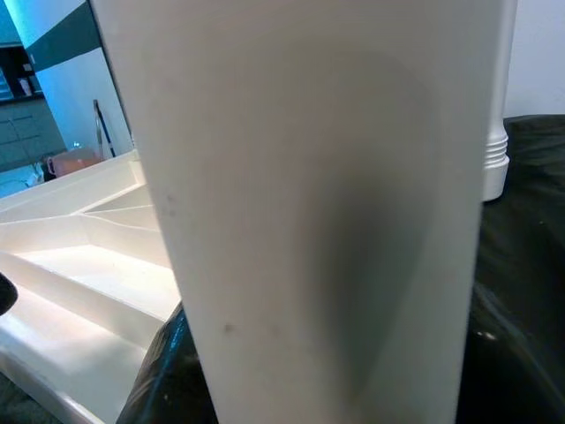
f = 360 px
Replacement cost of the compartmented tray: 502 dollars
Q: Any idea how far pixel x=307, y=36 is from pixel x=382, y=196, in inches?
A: 0.9 inches.
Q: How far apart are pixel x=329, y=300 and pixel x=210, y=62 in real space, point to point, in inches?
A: 1.5 inches.
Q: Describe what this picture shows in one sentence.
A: A pale, smooth object fills the middle of the view up close, with a white compartmented tray to the left, shiny black material around it, and a blue-lit room in the background.
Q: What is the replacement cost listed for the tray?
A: 502 dollars
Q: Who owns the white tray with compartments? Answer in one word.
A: Unknown
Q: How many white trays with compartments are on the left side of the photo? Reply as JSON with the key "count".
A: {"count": 1}
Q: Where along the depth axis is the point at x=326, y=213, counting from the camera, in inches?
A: 2.0 inches.
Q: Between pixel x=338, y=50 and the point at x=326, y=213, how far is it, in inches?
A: 0.8 inches.
